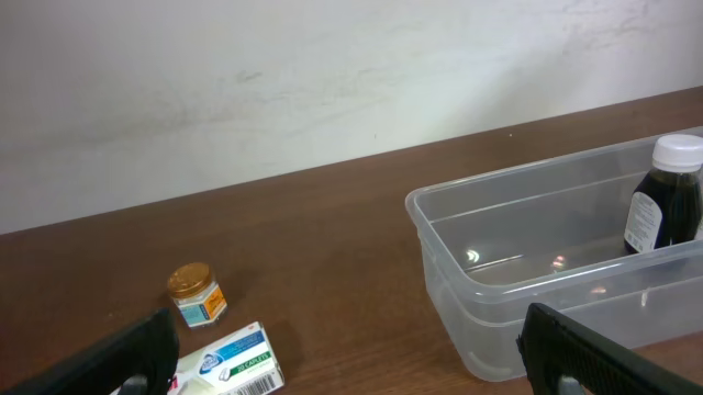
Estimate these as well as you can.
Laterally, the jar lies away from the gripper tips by fourteen centimetres left.
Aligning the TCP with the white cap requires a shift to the right.
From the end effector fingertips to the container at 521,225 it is twenty-nine centimetres.
